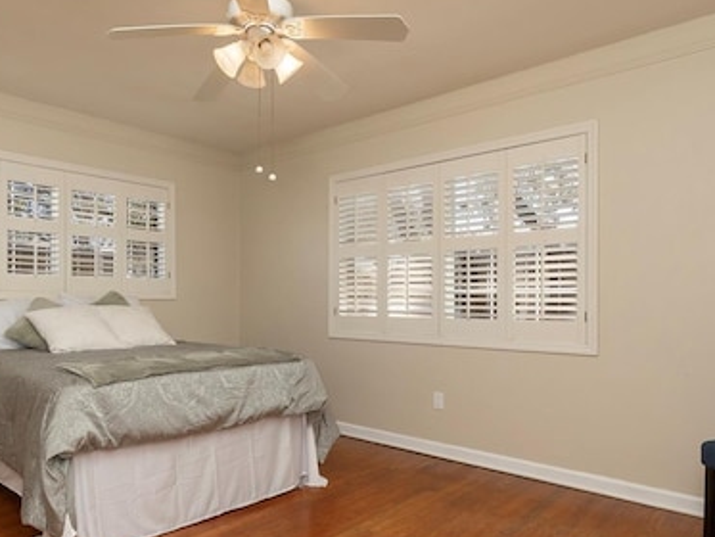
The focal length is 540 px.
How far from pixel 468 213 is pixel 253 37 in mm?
2040

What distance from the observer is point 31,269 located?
367 centimetres

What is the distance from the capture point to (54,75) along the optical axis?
3286mm

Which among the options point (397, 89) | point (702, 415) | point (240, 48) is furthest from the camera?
point (397, 89)

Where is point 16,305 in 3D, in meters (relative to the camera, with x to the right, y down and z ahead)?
(-2.31, 0.25, 3.38)

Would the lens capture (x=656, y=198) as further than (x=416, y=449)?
No

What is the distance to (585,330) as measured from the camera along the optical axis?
3406 millimetres

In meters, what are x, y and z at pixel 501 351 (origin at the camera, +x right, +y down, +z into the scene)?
(0.90, 0.55, 3.69)

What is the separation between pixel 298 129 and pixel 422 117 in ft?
3.56

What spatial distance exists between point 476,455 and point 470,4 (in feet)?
8.84

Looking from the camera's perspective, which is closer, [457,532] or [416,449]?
[457,532]

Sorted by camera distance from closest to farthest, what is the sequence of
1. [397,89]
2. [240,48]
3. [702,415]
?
[240,48]
[702,415]
[397,89]

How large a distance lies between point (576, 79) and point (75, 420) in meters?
3.29

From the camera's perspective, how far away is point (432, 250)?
403 cm

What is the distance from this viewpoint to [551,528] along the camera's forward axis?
276cm

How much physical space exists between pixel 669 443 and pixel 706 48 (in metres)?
2.05

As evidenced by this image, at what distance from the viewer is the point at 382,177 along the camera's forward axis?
4.30 meters

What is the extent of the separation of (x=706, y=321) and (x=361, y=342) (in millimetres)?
2196

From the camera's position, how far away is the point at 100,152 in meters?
4.15

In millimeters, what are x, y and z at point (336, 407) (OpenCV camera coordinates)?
(-199, 1159, 4482)

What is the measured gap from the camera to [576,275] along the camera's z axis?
346cm

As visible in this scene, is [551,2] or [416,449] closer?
[551,2]

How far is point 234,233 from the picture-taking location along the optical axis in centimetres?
525
